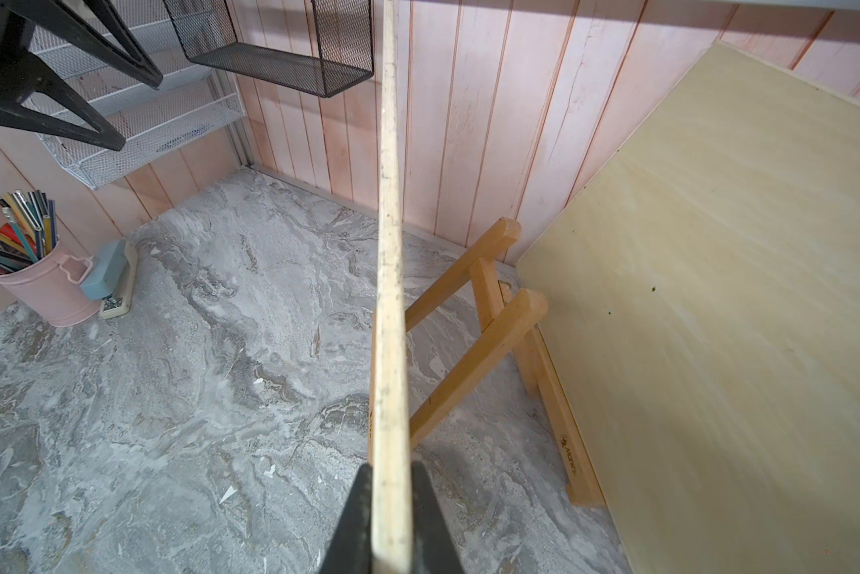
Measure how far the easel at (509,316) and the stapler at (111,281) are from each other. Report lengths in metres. 0.627 m.
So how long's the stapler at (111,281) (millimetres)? 135 mm.
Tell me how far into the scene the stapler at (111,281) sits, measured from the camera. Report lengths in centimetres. 54.5 cm.
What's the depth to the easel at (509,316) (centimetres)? 23.7 cm.
